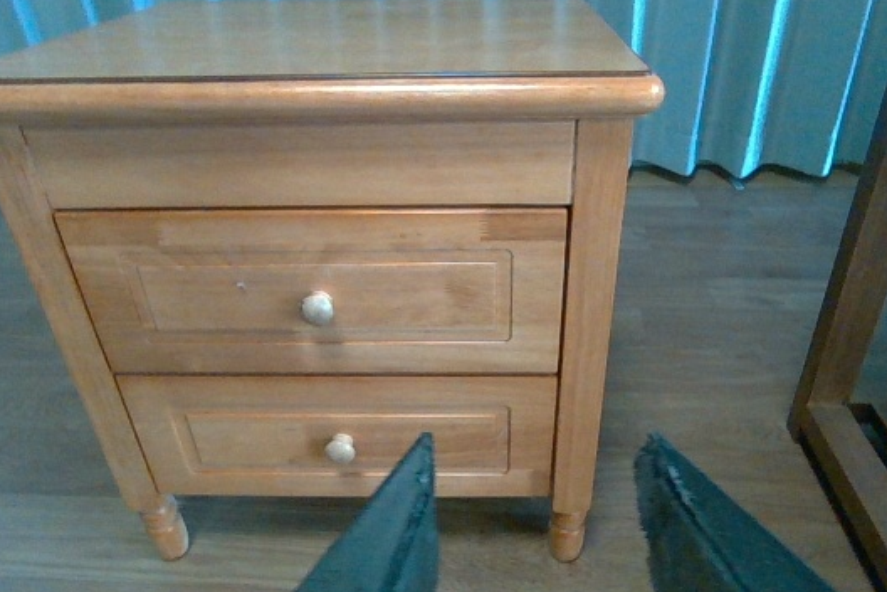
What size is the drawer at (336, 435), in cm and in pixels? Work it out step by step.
Real span ≈ 36.7 cm
Opposite edges: (138, 435), (551, 436)
Span in the image = √((551 - 138)² + (436 - 435)²) = 413 px
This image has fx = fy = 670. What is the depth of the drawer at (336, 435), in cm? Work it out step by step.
Depth = focal length · real span / span in the image = 670 · 36.7 / 413 = 59.5 cm
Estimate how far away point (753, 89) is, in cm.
139.6
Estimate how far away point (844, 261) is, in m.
0.71
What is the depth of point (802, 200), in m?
1.41
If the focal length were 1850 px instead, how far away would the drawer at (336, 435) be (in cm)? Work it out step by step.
Depth = focal length · real span / span in the image = 1850 · 36.7 / 413 = 164.4 cm
